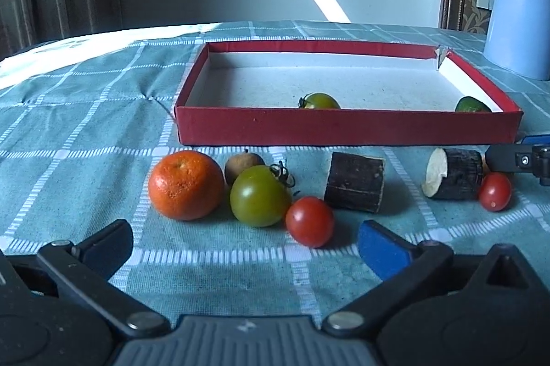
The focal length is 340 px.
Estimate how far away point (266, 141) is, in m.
0.260
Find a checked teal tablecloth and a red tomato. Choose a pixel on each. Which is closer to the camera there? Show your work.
Checked teal tablecloth: at (26, 147), depth ≈ 26.8 cm
Red tomato: at (310, 222), depth ≈ 16.8 cm
Depths: 16.8 < 26.8
Answer: red tomato
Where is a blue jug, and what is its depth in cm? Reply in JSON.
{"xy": [522, 12], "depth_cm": 40.5}
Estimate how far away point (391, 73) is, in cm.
39.2
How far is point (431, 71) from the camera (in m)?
0.403
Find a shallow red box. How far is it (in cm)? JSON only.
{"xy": [348, 126], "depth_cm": 24.9}
